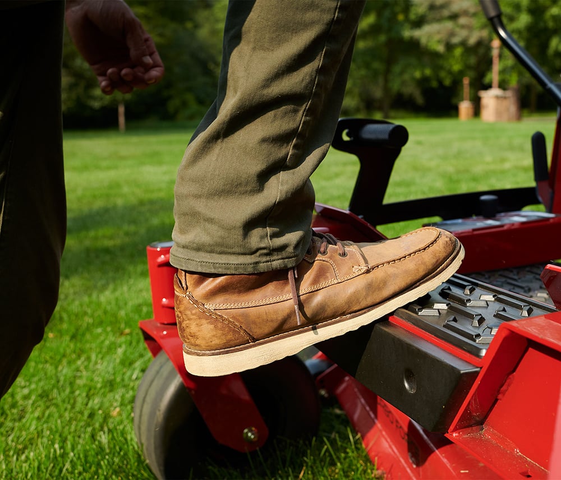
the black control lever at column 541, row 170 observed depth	165.1 centimeters
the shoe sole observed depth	96.3 centimeters
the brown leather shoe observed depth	95.0 centimeters
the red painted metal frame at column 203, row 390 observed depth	114.1 centimeters
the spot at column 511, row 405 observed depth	86.3 centimeters
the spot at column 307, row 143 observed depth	92.9 centimeters
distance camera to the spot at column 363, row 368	99.4 centimeters
